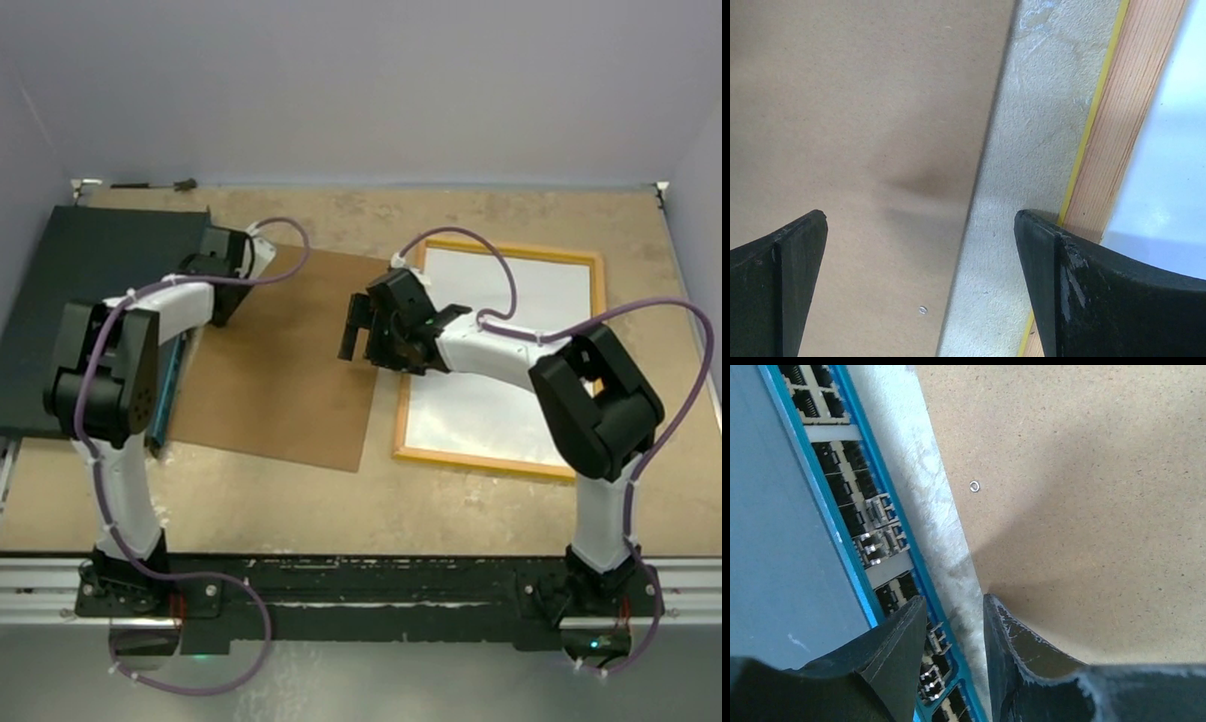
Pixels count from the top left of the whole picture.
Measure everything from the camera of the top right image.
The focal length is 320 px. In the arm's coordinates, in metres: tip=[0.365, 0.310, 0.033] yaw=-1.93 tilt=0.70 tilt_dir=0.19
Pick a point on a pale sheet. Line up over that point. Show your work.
Pale sheet: pixel (1190, 134)
Spot straight below the gripper: (935, 202)
Gap right in the picture ≈ 0.099 m
Gap up in the picture ≈ 0.041 m
Picture right, in the arm's axes = (cos(yaw), sin(yaw)) = (cos(-1.93), sin(-1.93)) = (-0.352, -0.936)
Picture up, in the arm's axes = (-sin(yaw), cos(yaw)) = (0.936, -0.352)
Move = gap right * picture right + gap up * picture up = 0.099 * (-0.352, -0.936) + 0.041 * (0.936, -0.352) = (0.004, -0.107) m
Goal = tip + move = (0.365, 0.310) + (0.004, -0.107) = (0.369, 0.203) m
Length of the move = sqrt(0.004^2 + (-0.107)^2) = 0.107 m
Lined up already (within 0.02 m)? 0.107 >= 0.02, so no
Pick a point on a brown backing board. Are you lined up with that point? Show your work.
Brown backing board: pixel (788, 97)
Spot straight below the gripper: (935, 202)
Gap right in the picture ≈ -0.087 m
Gap up in the picture ≈ 0.051 m
Picture right, in the arm's axes = (cos(yaw), sin(yaw)) = (cos(-1.93), sin(-1.93)) = (-0.352, -0.936)
Picture up, in the arm's axes = (-sin(yaw), cos(yaw)) = (0.936, -0.352)
Move = gap right * picture right + gap up * picture up = -0.087 * (-0.352, -0.936) + 0.051 * (0.936, -0.352) = (0.078, 0.063) m
Goal = tip + move = (0.365, 0.310) + (0.078, 0.063) = (0.443, 0.373) m
Length of the move = sqrt(0.078^2 + 0.063^2) = 0.100 m
Lined up (within 0.02 m)? 0.100 >= 0.02, so no
